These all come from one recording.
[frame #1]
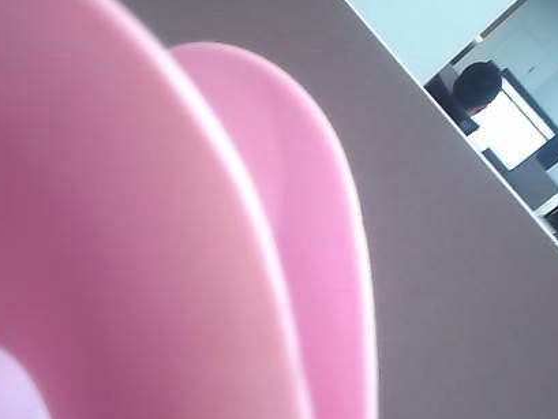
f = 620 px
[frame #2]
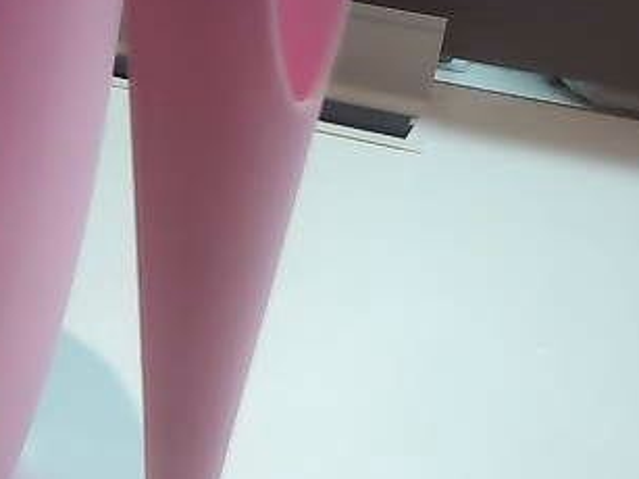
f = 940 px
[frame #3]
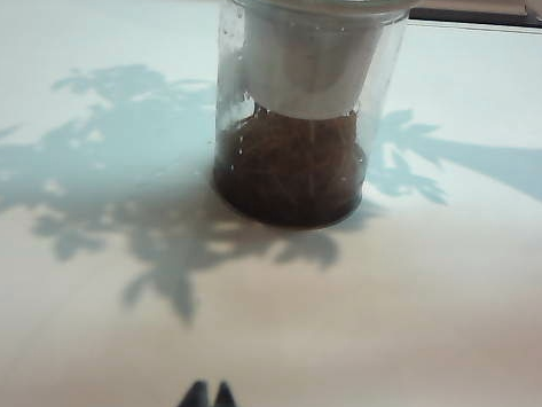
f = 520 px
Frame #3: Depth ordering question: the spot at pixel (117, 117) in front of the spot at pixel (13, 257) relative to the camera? no
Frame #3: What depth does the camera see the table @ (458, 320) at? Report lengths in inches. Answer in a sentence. The depth is 10.7in.
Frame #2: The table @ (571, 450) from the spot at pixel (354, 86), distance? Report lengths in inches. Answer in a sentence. I'd say 16.0in.
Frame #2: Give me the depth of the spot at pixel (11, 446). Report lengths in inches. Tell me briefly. 9.8in or so.
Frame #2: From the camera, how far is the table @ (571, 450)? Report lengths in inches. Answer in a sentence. It's 12.8in away.
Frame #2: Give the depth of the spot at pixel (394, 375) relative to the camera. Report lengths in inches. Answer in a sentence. The depth is 13.9in.
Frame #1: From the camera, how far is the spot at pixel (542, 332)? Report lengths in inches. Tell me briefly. Maybe 19.7in.
